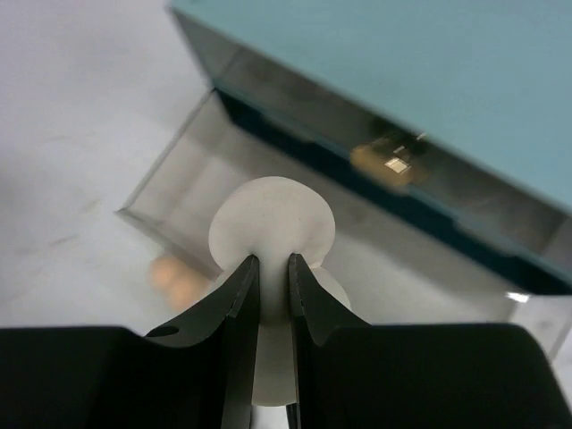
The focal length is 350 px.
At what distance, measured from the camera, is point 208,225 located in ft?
1.15

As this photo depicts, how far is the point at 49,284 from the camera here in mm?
351

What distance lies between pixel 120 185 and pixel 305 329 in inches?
13.78

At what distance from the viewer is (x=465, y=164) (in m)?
0.20

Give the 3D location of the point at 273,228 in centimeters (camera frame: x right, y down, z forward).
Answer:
(-0.6, 0.5, 14.5)

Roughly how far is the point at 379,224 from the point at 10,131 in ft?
1.38

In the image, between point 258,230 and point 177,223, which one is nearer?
point 258,230

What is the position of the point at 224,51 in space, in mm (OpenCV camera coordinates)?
(-41, -109, 230)

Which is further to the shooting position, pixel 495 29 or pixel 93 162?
pixel 93 162

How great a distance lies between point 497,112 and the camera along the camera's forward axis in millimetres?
181

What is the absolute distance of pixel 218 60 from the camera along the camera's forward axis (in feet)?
0.82

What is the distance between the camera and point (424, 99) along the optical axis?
18.6 cm

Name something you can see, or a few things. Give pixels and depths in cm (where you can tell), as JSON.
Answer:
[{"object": "gold knob", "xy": [383, 155], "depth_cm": 21.6}, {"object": "round cream puff", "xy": [267, 219], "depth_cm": 14.7}, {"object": "open clear drawer", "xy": [170, 182]}]

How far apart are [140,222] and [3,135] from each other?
0.671 feet

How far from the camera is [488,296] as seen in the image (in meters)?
0.31

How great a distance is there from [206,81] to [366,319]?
0.30m

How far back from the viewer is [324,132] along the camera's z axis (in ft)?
0.83

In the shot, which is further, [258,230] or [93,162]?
[93,162]
